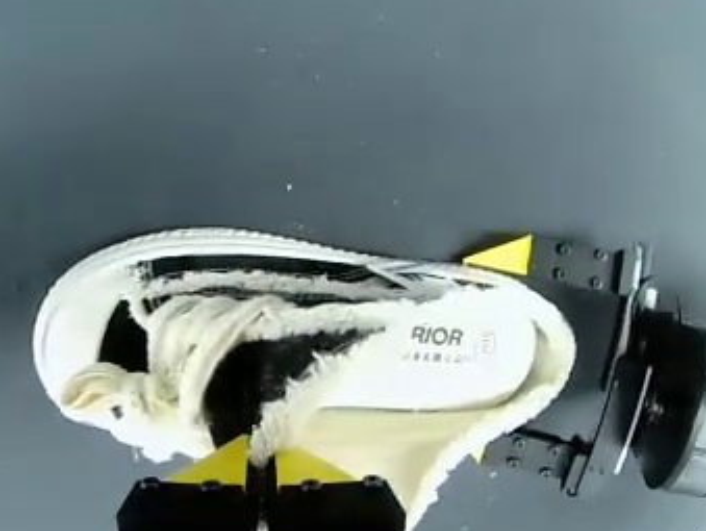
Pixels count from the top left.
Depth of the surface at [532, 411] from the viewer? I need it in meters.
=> 0.201 m
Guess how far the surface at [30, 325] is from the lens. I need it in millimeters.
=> 194 mm
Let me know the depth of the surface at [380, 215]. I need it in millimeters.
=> 225 mm
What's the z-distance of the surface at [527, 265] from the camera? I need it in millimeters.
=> 209 mm
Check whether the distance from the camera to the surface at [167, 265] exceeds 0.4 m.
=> no
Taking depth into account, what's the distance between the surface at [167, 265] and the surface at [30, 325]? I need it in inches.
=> 3.8 in
